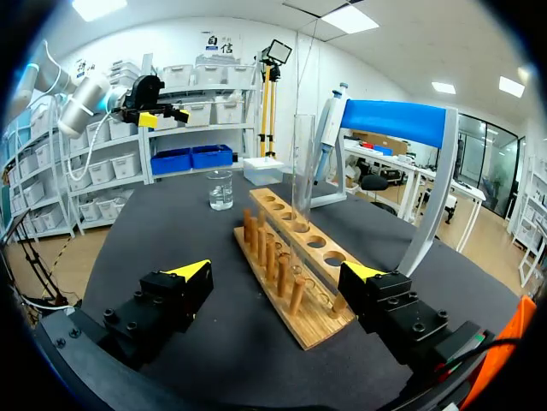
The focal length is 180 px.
What's the range from the camera to the spot at (273, 94), in feet? A rough figure will do.
Answer: 6
How far do you reckon the spot at (317, 331) is from the spot at (140, 246), in feet? A rough figure will do.
Answer: 1
Compute the norm of the vector from the spot at (422, 151) to the spot at (211, 110). Measure in feet. A rough figure will do.
Answer: 19
Tell me the distance between the spot at (273, 94) and the spot at (361, 96). Measure in feet. A rough figure will do.
Answer: 8
How far does the spot at (361, 96) lie from the point of view of this shot, in feet? A rough figure will do.
Answer: 10
Estimate the distance from the camera to the spot at (211, 110). Measure in feet. A rough figure will do.
Answer: 5
